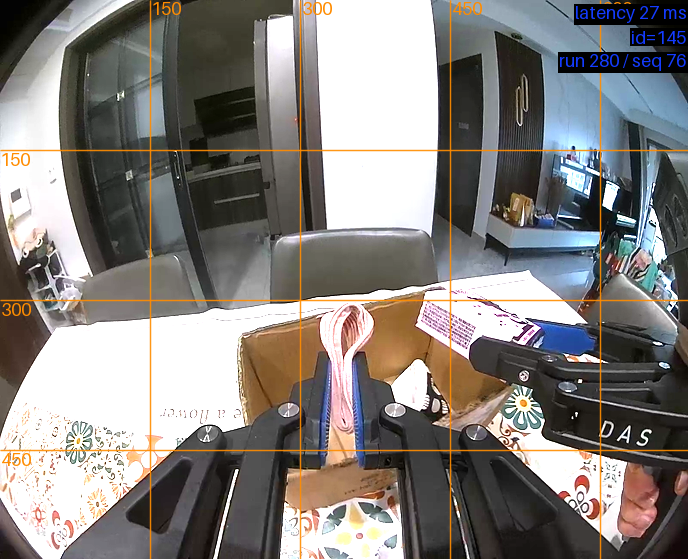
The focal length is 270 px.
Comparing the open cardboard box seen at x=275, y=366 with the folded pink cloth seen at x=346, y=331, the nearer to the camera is the folded pink cloth.
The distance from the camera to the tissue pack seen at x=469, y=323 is 5 inches.
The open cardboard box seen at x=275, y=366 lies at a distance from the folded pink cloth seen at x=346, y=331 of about 7 inches.
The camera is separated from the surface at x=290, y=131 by 45 inches.
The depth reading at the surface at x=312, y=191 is 47 inches.
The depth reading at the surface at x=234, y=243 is 105 inches.
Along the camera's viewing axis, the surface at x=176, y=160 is 41 inches out.
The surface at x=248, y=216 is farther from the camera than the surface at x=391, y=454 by 117 inches.
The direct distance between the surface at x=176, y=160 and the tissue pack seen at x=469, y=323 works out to 57 inches.
